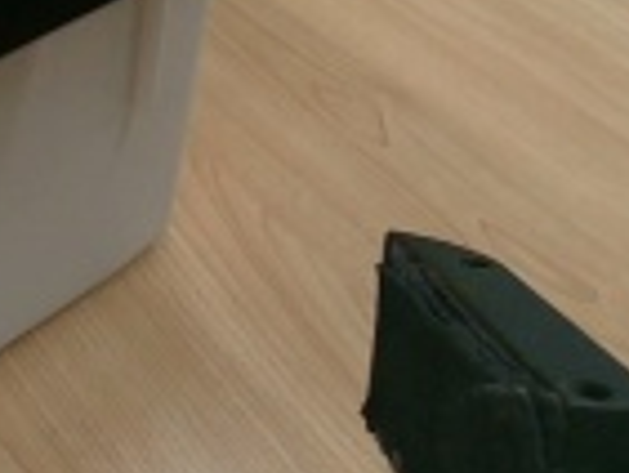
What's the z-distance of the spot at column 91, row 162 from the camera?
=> About 0.206 metres.
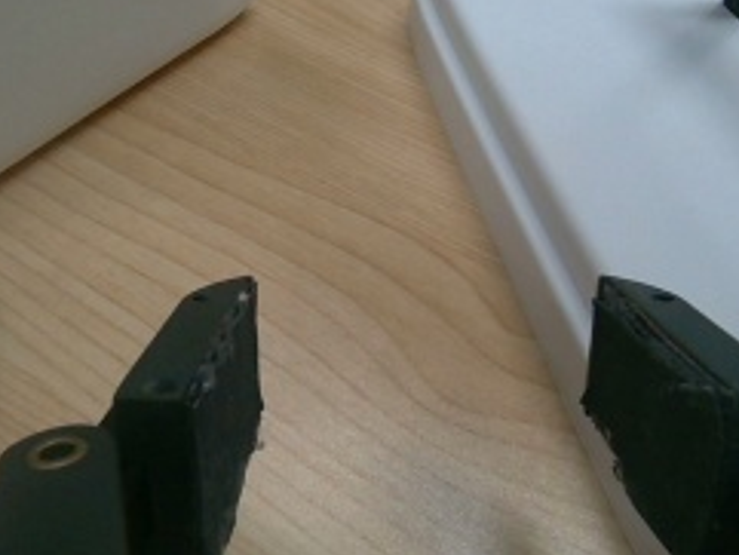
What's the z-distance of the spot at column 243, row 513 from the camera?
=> About 0.131 metres.
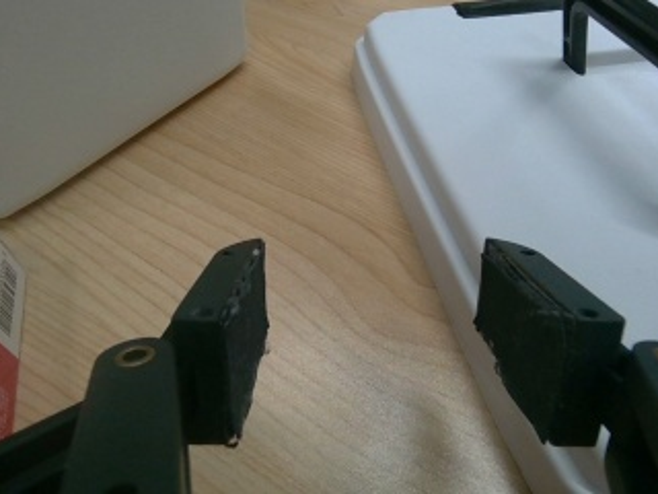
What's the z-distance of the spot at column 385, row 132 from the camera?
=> About 0.190 metres.
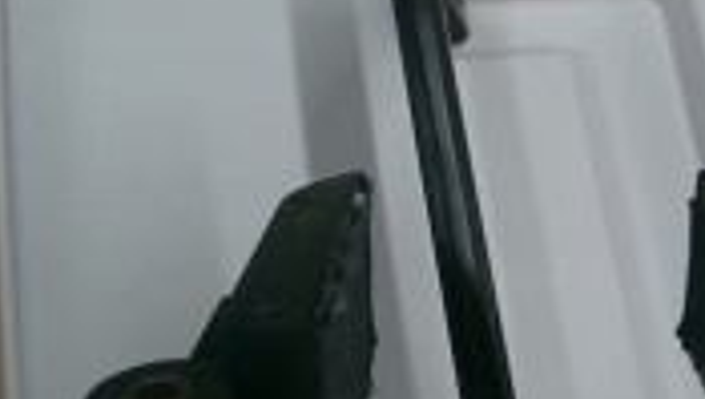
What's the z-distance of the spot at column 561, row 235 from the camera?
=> About 0.180 metres.
